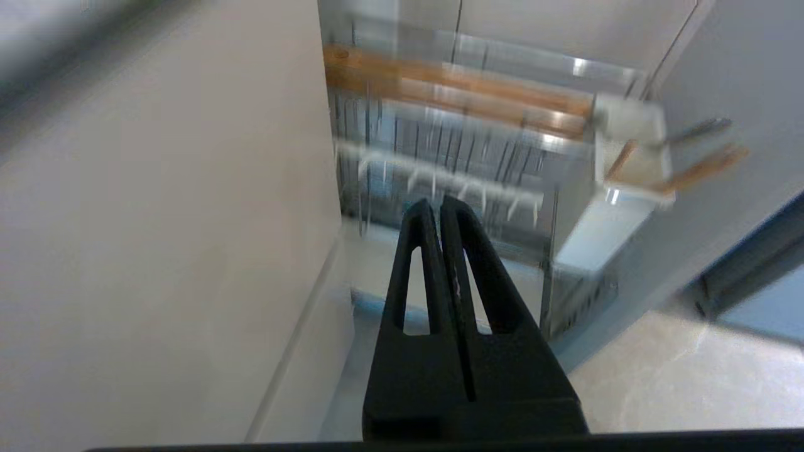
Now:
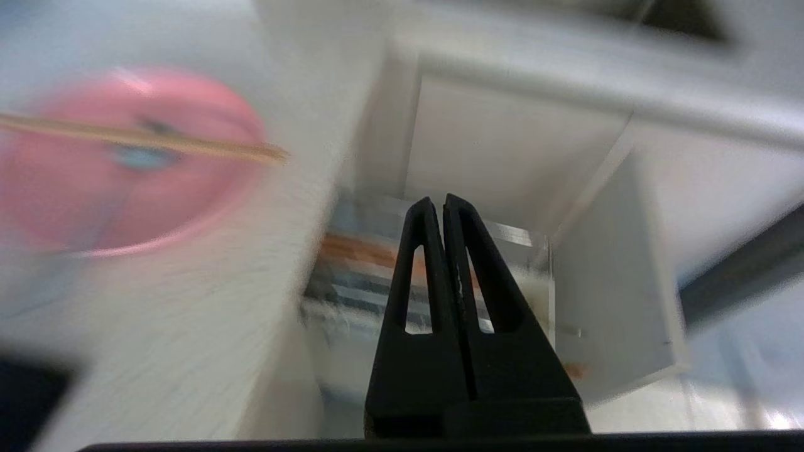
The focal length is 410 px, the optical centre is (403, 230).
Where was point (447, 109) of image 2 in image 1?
out of view
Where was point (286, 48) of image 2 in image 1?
out of view
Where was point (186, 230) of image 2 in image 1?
out of view
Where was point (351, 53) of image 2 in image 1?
out of view
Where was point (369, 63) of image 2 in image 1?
out of view
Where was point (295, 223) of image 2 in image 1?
out of view
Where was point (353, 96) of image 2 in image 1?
out of view
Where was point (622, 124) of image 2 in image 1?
out of view
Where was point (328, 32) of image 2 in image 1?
out of view
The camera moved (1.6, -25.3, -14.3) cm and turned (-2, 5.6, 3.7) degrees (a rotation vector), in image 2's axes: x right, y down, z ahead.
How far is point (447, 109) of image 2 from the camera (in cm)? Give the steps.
Match in image 1: out of view, so can't triangulate
Estimated depth: about 64.7 cm
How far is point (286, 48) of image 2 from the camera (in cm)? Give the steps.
Match in image 1: out of view, so can't triangulate
Estimated depth: about 48.7 cm
